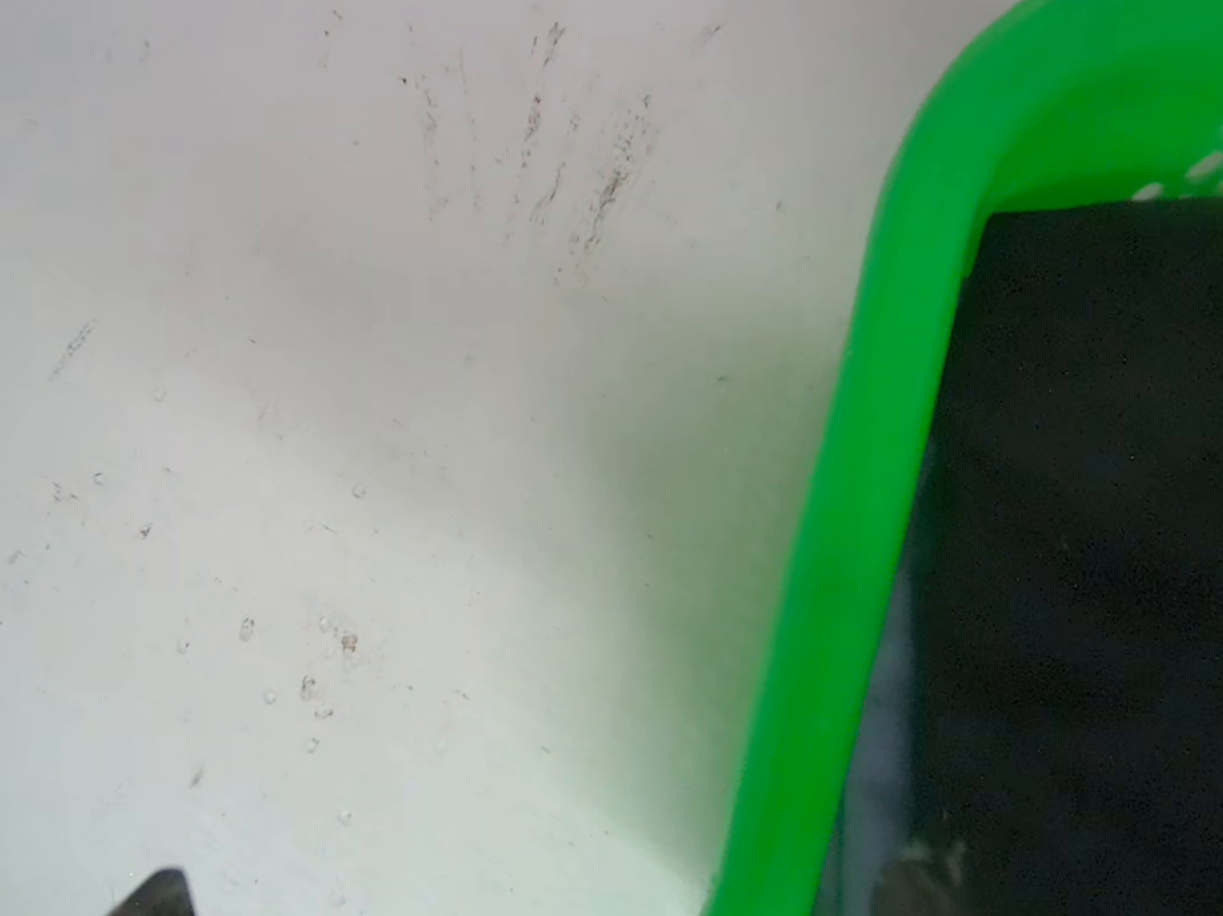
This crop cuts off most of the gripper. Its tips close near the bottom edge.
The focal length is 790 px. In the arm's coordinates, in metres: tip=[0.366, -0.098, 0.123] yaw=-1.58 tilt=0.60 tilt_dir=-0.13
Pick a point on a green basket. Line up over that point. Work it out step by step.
Green basket: at (1190, 69)
Where the gripper would land: (510, 717)
Gap right in the image ~ 0.124 m
Gap up in the image ~ 0.124 m
Image right, in the arm's axes = (cos(yaw), sin(yaw)) = (cos(-1.58), sin(-1.58)) = (-0.009, -1.000)
Image up, in the arm's axes = (-sin(yaw), cos(yaw)) = (1.000, -0.009)
Move = gap right * image right + gap up * image up = 0.124 * (-0.009, -1.000) + 0.124 * (1.000, -0.009) = (0.123, -0.125) m
Target = tip + move = (0.366, -0.098) + (0.123, -0.125) = (0.489, -0.223) m
Length of the move = sqrt(0.123**2 + (-0.125)**2) = 0.175 m
Lined up before the move (within 0.02 m)? 0.175 >= 0.02, so no
